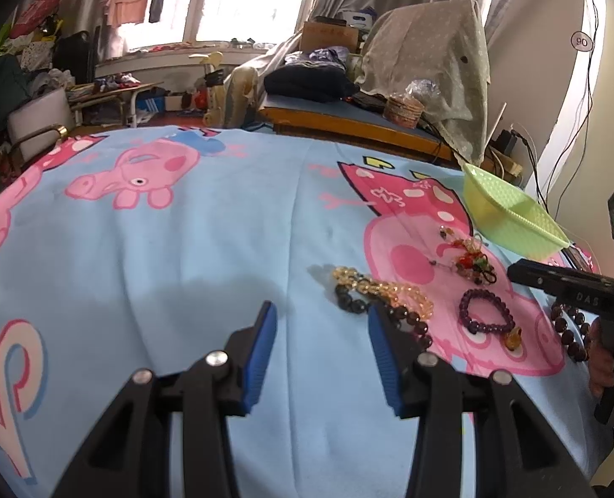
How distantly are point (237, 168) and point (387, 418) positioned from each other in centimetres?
27.5

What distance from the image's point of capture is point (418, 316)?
159mm

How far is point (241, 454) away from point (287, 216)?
0.183 meters

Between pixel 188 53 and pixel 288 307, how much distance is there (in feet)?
6.235

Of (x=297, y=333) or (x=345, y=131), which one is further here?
(x=345, y=131)

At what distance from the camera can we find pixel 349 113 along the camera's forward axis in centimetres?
47.8

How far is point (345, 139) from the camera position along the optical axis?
0.467 m

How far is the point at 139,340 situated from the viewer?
115mm

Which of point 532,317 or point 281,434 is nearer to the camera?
point 281,434

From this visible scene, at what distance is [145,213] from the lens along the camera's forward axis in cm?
19.2

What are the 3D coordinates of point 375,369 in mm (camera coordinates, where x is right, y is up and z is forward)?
(38, -68, 132)

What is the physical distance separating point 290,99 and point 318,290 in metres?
0.476

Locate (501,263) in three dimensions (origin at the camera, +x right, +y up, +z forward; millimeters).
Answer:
(223, -16, 238)

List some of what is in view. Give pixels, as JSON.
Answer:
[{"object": "amber bead bracelet", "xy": [384, 289]}, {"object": "brown bead bracelet", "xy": [569, 333]}, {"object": "purple bracelet", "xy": [485, 312]}, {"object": "black bead bracelet", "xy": [351, 302]}]

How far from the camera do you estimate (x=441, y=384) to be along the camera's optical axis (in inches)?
2.38

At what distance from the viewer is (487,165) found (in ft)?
1.677

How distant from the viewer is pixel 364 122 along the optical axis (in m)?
0.450

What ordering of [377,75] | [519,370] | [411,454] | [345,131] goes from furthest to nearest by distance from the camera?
1. [377,75]
2. [345,131]
3. [519,370]
4. [411,454]
